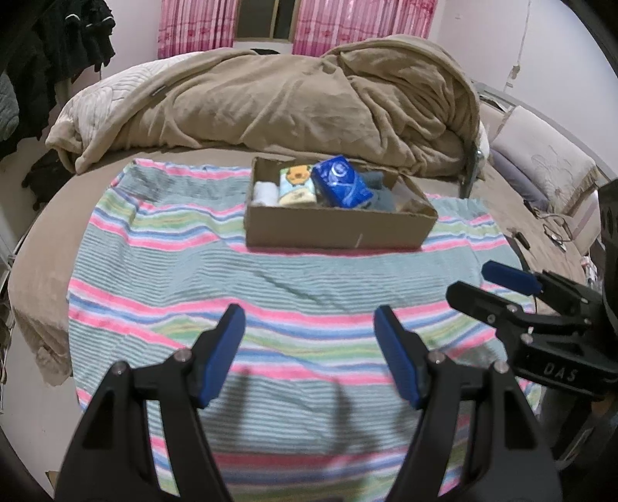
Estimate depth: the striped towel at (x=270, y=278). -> About 25.7 cm.
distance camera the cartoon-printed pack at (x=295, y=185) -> About 29.4 cm.
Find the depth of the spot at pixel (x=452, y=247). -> About 34.2 cm.
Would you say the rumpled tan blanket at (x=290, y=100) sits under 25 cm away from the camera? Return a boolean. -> False
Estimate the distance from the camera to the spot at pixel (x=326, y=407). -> About 15.8 cm.
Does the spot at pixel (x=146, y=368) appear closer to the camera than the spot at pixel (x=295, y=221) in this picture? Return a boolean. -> True
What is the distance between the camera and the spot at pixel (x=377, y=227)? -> About 28.6 cm.
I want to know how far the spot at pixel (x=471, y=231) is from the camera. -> About 41.2 cm.
